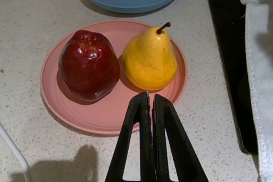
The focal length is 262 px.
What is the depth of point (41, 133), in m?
0.327
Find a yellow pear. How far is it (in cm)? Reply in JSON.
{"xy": [149, 60], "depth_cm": 29.8}
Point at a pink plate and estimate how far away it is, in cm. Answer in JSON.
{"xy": [89, 115], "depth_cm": 33.1}
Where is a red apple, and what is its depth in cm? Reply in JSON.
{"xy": [89, 65], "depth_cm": 28.3}
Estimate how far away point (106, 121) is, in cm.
32.6
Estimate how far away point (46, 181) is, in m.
0.295
